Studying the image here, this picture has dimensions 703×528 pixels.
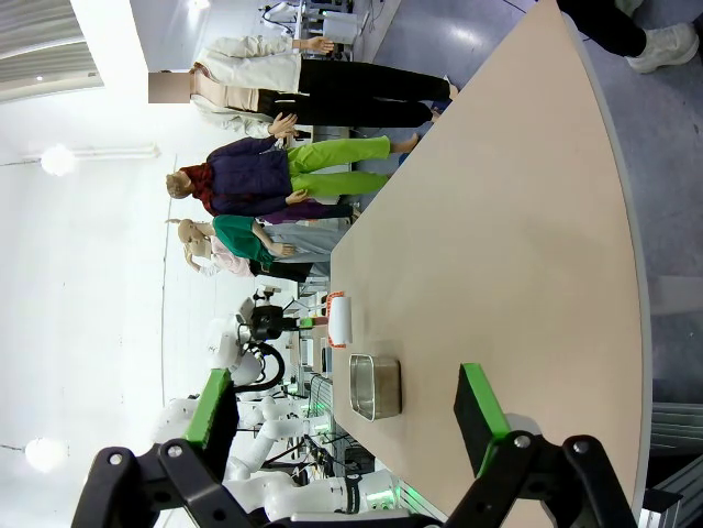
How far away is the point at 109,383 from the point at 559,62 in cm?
526.2

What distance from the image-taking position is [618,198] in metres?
0.262

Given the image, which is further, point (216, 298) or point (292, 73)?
point (216, 298)

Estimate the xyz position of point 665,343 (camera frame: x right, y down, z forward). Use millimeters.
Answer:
(894, 208, 876)

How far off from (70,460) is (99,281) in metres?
2.381

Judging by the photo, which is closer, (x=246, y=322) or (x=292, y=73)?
(x=246, y=322)

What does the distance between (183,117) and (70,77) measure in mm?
1573

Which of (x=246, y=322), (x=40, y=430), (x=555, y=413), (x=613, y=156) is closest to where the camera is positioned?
(x=613, y=156)

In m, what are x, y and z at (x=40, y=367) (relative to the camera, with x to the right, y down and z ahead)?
(-3.933, 1.223, 3.811)

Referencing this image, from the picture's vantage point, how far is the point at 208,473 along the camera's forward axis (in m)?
0.087

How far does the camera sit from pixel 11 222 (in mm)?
3911

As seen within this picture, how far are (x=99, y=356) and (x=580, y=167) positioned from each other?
206.21 inches

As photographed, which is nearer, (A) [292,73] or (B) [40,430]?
(A) [292,73]

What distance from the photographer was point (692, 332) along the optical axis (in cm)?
78.4

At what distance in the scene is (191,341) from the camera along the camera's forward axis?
4.664 metres

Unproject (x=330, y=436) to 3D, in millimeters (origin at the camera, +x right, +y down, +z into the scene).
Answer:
(-130, 962, 2186)

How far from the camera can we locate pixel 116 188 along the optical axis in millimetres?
4607

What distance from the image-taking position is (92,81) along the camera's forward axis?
11.283 ft

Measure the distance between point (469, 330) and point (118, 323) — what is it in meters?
4.958

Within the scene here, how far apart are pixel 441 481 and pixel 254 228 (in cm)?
221.5

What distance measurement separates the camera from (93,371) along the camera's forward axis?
410.6 centimetres

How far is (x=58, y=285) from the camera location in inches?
161.51

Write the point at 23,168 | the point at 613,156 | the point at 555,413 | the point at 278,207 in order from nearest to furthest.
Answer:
the point at 613,156 < the point at 555,413 < the point at 278,207 < the point at 23,168
